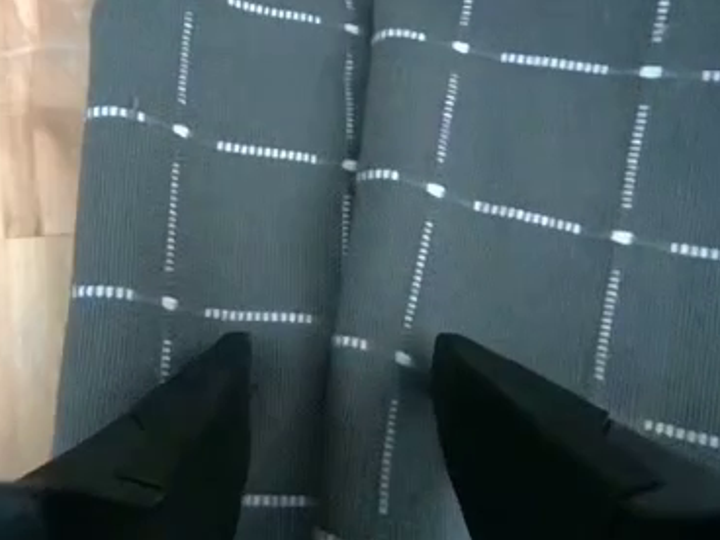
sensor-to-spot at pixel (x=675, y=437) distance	0.11 m.
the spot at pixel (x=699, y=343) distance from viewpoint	0.11 m.
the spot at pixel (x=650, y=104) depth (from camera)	0.12 m.
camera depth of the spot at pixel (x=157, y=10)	0.10 m.
